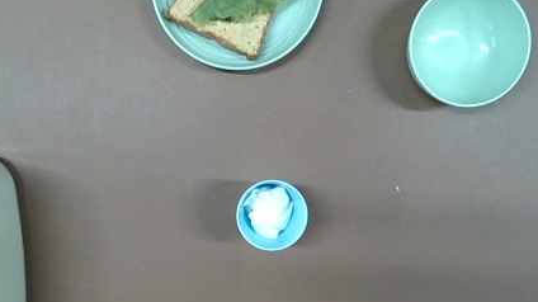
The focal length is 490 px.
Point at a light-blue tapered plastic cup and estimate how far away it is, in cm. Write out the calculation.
Position in the image: (471, 34)
Endpoints: (407, 44), (531, 44)
Span in the image = 531 − 407 = 124 px
True span ≈ 13.3 cm
Distance = focal length × true span / span in the image = 490 × 13.3 / 124 = 52.6 cm
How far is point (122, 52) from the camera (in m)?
0.59
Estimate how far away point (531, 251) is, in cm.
61.6
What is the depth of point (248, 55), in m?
0.57
